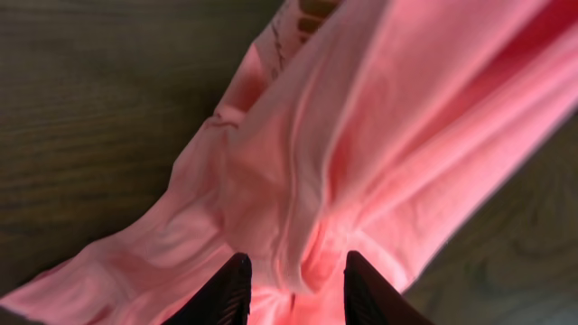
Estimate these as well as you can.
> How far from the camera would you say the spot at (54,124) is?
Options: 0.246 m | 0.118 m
0.246 m
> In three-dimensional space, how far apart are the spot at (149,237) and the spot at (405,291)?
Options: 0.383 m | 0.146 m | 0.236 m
0.236 m
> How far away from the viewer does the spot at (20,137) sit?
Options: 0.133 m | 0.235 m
0.235 m
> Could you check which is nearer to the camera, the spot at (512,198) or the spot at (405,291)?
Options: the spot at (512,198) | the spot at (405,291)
the spot at (405,291)
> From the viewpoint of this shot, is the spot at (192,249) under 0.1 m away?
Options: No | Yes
No
